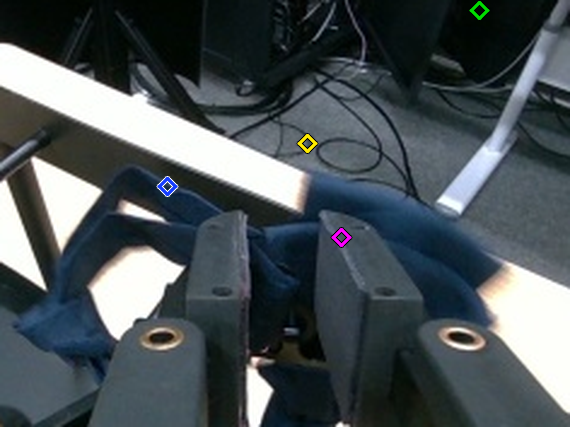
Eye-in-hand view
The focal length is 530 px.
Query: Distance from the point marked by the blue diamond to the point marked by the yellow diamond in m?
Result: 1.44 meters.
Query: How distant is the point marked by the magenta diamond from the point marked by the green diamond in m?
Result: 1.94 meters.
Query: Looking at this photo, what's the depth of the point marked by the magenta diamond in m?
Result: 0.09 meters.
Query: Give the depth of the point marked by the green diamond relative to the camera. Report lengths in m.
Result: 1.81 meters.
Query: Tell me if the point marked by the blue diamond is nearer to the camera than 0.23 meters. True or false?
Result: True.
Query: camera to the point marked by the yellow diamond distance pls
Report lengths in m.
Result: 1.56 meters.
